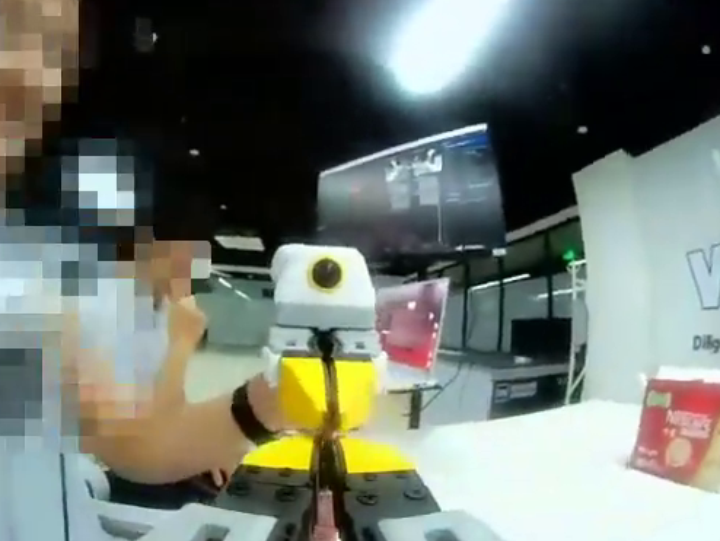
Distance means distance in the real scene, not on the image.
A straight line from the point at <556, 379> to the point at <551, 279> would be 1.73 m long.
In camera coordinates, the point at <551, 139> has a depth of 2.16 m.
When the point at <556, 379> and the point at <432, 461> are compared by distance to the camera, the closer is the point at <432, 461>.
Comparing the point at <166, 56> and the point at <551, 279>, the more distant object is the point at <551, 279>.
